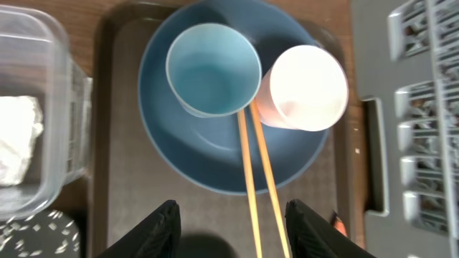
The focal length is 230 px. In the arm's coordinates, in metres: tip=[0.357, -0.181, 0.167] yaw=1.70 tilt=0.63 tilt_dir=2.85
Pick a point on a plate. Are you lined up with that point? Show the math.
Plate: pixel (196, 142)
Where the gripper would land if lowered straight down: (192, 180)
Offset right in the picture ≈ 0.010 m
Offset up in the picture ≈ 0.036 m
Picture right, in the arm's axes = (cos(yaw), sin(yaw)) = (cos(1.70), sin(1.70)) = (-0.129, 0.992)
Picture up, in the arm's axes = (-sin(yaw), cos(yaw)) = (-0.992, -0.129)
Move = offset right * picture right + offset up * picture up = 0.010 * (-0.129, 0.992) + 0.036 * (-0.992, -0.129) = (-0.037, 0.005) m
Target = tip + move = (0.357, -0.181) + (-0.037, 0.005) = (0.320, -0.176) m
Length of the move = sqrt((-0.037)^2 + 0.005^2) = 0.037 m
Lined up (within 0.02 m)? 0.037 >= 0.02, so no
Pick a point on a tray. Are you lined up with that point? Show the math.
Tray: pixel (134, 176)
Where the gripper would land if lowered straight down: (192, 180)
Offset right in the picture ≈ -0.055 m
Offset up in the picture ≈ -0.001 m
Picture right, in the arm's axes = (cos(yaw), sin(yaw)) = (cos(1.70), sin(1.70)) = (-0.129, 0.992)
Picture up, in the arm's axes = (-sin(yaw), cos(yaw)) = (-0.992, -0.129)
Move = offset right * picture right + offset up * picture up = -0.055 * (-0.129, 0.992) + (-0.001) * (-0.992, -0.129) = (0.008, -0.054) m
Target = tip + move = (0.357, -0.181) + (0.008, -0.054) = (0.365, -0.235) m
Length of the move = sqrt(0.008^2 + (-0.054)^2) = 0.055 m
Lined up (within 0.02 m)? 0.055 >= 0.02, so no
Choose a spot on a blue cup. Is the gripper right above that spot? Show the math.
Blue cup: pixel (212, 60)
Where the gripper would land if lowered straight down: (192, 180)
Offset right in the picture ≈ 0.016 m
Offset up in the picture ≈ 0.113 m
Picture right, in the arm's axes = (cos(yaw), sin(yaw)) = (cos(1.70), sin(1.70)) = (-0.129, 0.992)
Picture up, in the arm's axes = (-sin(yaw), cos(yaw)) = (-0.992, -0.129)
Move = offset right * picture right + offset up * picture up = 0.016 * (-0.129, 0.992) + 0.113 * (-0.992, -0.129) = (-0.114, 0.001) m
Target = tip + move = (0.357, -0.181) + (-0.114, 0.001) = (0.243, -0.180) m
Length of the move = sqrt((-0.114)^2 + 0.001^2) = 0.114 m
Lined up (within 0.02 m)? 0.114 >= 0.02, so no
